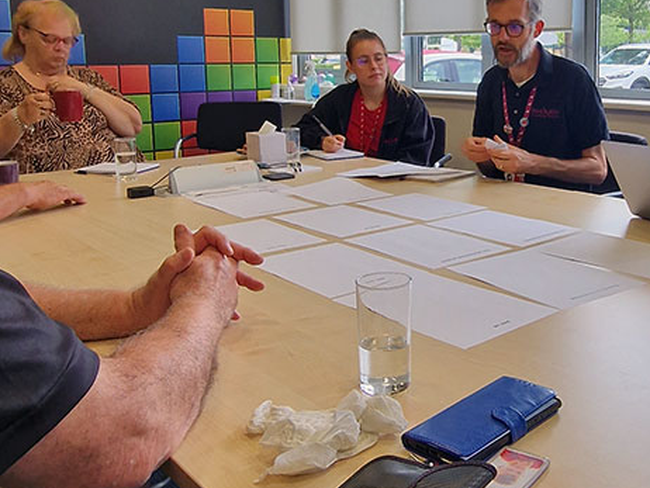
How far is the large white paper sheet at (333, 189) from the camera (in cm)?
224.4
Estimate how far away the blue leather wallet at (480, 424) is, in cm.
79.3
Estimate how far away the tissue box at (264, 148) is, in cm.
269.3
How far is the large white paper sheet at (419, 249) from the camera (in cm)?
157.1
